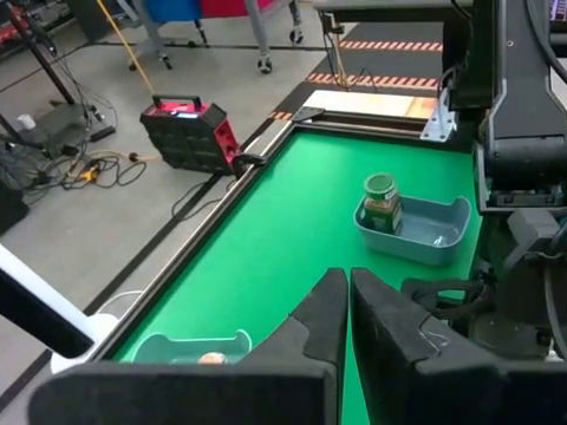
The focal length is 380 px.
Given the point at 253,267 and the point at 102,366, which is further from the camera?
the point at 253,267

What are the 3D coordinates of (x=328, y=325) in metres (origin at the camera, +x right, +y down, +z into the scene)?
(0.008, 0.021, 0.069)

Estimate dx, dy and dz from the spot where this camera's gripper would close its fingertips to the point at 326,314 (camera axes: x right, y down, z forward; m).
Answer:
(-0.010, 0.000, -0.034)

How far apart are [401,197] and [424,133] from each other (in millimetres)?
200

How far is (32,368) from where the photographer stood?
1686mm

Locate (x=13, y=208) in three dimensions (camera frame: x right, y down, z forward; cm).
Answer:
(-166.2, -2.4, 248.4)

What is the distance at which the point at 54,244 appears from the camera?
89.30 inches

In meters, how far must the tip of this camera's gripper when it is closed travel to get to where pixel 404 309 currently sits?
0.034

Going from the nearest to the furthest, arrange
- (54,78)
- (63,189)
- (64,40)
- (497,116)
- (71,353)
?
(497,116), (71,353), (63,189), (54,78), (64,40)

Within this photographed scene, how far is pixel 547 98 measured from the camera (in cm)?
30.3

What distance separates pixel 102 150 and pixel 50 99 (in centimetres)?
120.6

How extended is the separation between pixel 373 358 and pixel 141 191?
252.2 centimetres

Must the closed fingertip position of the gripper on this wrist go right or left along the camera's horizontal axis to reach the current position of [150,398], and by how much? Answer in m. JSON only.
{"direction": "left", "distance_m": 0.031}

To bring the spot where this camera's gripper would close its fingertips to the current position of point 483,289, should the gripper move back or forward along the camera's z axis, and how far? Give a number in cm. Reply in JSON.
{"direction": "forward", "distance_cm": 23.5}

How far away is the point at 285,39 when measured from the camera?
3.606 metres

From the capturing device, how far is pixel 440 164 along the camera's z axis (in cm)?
67.7

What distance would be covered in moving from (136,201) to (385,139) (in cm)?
194.0

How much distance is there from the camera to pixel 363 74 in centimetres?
278.2

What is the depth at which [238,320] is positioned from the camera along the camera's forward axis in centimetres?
56.2

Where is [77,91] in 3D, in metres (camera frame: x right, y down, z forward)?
(-1.878, -1.107, 3.648)

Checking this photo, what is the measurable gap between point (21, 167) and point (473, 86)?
3218 mm

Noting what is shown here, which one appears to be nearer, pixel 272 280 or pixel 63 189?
pixel 272 280

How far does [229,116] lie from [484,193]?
266.3 cm

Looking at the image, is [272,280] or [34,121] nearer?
[272,280]

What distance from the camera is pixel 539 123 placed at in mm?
302

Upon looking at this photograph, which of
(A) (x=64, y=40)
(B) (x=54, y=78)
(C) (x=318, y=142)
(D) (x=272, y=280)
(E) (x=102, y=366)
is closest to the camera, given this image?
(E) (x=102, y=366)

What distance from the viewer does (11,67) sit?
15.241 ft
